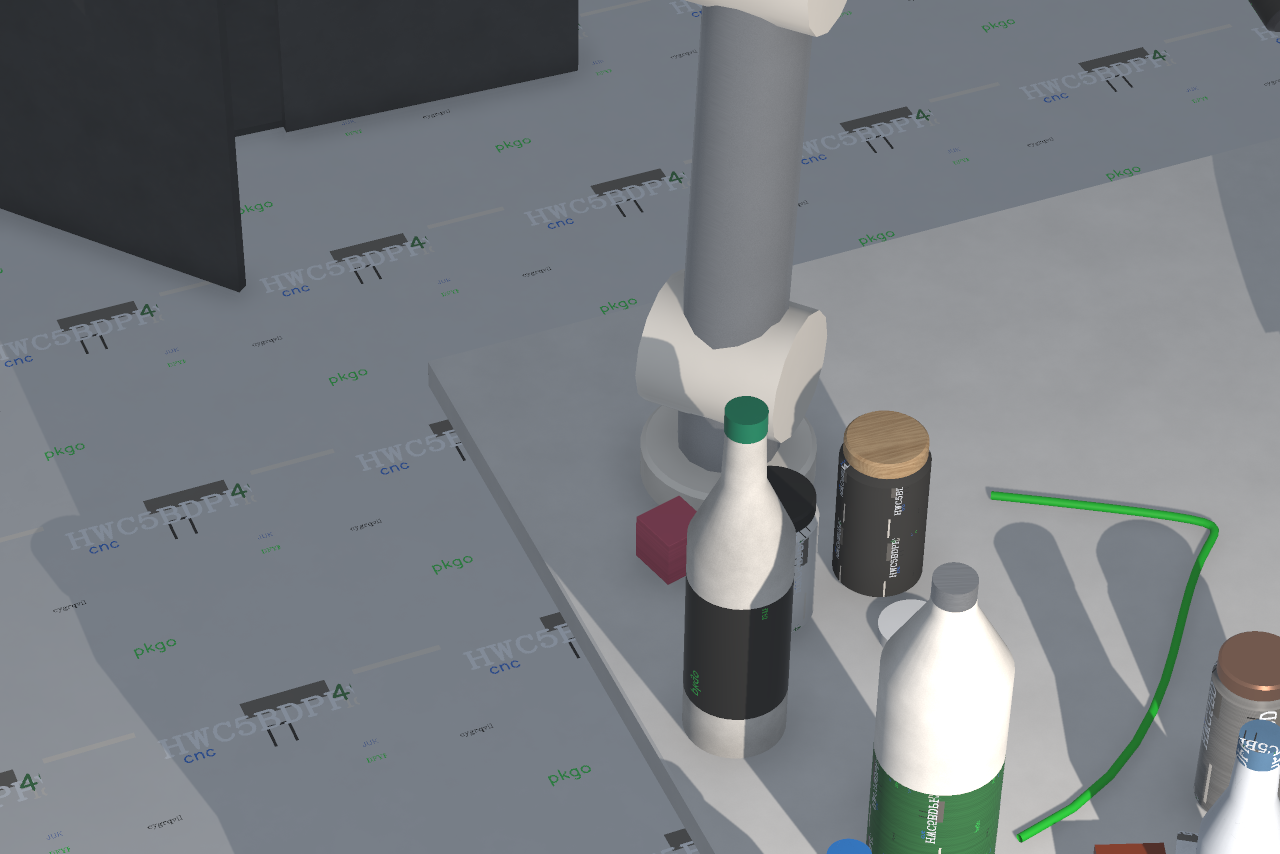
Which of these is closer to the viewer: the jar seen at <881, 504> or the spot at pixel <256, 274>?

Looking at the jar seen at <881, 504> and the spot at pixel <256, 274>, what sits nearer the lens is the jar seen at <881, 504>.

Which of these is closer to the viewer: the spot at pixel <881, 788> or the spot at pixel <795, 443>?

Looking at the spot at pixel <881, 788> and the spot at pixel <795, 443>, what sits nearer the lens is the spot at pixel <881, 788>.

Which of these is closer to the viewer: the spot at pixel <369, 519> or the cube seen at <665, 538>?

Looking at the spot at pixel <369, 519> and the cube seen at <665, 538>, what sits nearer the lens is the cube seen at <665, 538>.

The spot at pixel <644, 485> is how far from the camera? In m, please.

From the viewpoint of this photo, the spot at pixel <644, 485> is 2.9 meters away.

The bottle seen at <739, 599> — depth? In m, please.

The distance from the camera to the bottle seen at <739, 599> is 2.6 meters.

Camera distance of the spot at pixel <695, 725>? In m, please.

The camera sees the spot at pixel <695, 725> at a depth of 2.7 meters.

